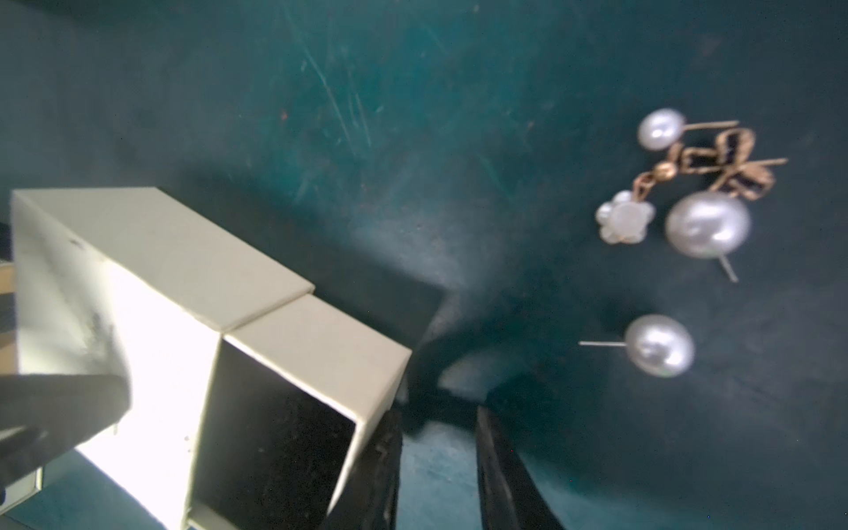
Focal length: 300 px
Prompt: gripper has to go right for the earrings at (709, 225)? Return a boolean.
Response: true

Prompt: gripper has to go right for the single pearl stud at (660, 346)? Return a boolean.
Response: true

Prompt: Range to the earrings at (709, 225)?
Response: roughly 6.6 cm

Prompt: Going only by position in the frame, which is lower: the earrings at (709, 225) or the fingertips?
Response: the fingertips

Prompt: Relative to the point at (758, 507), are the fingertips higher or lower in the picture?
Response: higher

